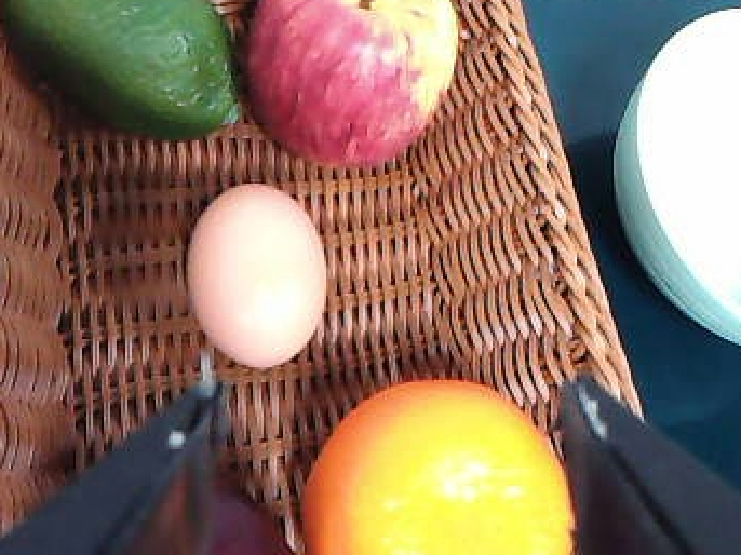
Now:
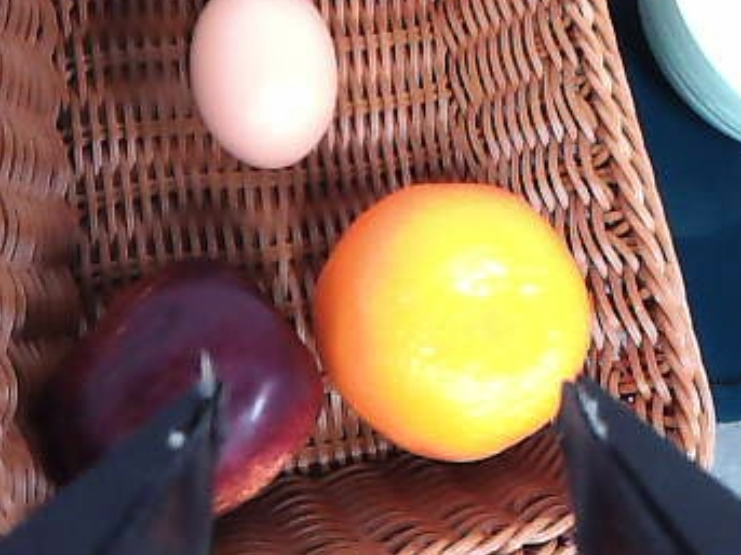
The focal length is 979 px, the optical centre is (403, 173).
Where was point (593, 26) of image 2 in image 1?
[565, 226]
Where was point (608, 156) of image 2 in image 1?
[584, 351]
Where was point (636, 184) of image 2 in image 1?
[612, 379]
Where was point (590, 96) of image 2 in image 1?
[566, 292]
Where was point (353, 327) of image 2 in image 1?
[341, 532]
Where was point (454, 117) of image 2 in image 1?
[438, 308]
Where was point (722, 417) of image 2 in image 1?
out of view
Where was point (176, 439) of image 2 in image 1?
on the gripper
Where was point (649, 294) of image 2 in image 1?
hidden
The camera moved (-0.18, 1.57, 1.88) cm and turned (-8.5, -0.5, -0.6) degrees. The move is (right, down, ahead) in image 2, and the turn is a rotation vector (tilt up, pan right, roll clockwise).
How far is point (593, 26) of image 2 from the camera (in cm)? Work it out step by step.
In image 1: (565, 226)
Lens distortion: small
Corrected for the turn = (565, 226) rotated by (8.5, 0.5, 0.6) degrees = (574, 82)
Disparity in y = 82 - 26 = 56 px
Pixels from centre = 82 - 173 = -91 px
Depth = (focal length * move down - pixels from centre * move ahead) / disparity = (979 * 1.57 - (-91) * 1.88) / 56 = (1537.03 - (-171.08)) / 56 = 1708.11 / 56 = 30.5 cm
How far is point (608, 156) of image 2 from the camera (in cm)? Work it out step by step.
In image 1: (584, 351)
Lens distortion: small
Corrected for the turn = (584, 351) rotated by (8.5, 0.5, 0.6) degrees = (589, 206)
Disparity in y = 206 - 156 = 50 px
Pixels from centre = 206 - 173 = 33 px
Depth = (focal length * move down - pixels from centre * move ahead) / disparity = (979 * 1.57 - 33 * 1.88) / 50 = (1537.03 - 62.04) / 50 = 1474.99 / 50 = 29.5 cm
